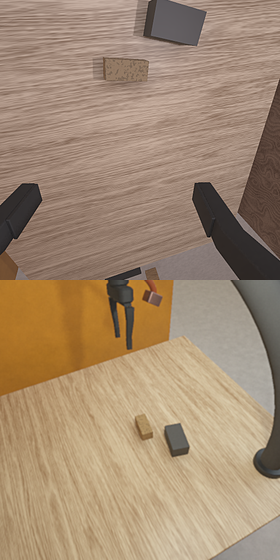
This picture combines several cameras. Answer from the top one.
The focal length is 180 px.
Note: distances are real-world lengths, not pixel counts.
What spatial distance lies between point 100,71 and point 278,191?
2.390ft

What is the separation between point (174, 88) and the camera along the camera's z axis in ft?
1.287

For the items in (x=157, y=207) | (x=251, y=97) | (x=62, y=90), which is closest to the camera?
(x=62, y=90)

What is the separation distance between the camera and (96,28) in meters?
0.304

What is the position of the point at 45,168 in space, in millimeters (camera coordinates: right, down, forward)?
(-209, 63, 395)

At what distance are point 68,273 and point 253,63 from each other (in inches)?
32.19

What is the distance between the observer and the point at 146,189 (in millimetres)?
514

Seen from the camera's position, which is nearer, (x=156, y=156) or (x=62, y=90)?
(x=62, y=90)

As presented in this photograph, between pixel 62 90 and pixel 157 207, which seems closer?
pixel 62 90

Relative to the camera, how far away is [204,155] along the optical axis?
51.4 centimetres

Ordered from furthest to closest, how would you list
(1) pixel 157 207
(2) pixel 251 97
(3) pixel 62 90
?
(1) pixel 157 207 > (2) pixel 251 97 > (3) pixel 62 90

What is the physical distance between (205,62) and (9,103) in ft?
1.262

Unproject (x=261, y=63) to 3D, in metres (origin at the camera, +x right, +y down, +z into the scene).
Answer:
(0.278, -0.174, 0.424)

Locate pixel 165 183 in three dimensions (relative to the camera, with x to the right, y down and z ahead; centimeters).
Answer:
(7.3, 12.5, 52.3)

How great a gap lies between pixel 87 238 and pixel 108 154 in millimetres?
303

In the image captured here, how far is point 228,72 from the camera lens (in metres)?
0.411

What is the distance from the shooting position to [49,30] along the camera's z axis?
11.32 inches

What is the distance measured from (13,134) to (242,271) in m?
0.399

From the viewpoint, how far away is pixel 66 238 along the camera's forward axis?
51.7 centimetres

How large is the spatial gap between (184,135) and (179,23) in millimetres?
245

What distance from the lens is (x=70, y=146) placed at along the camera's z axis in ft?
1.272

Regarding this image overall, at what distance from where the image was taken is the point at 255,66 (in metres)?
0.424
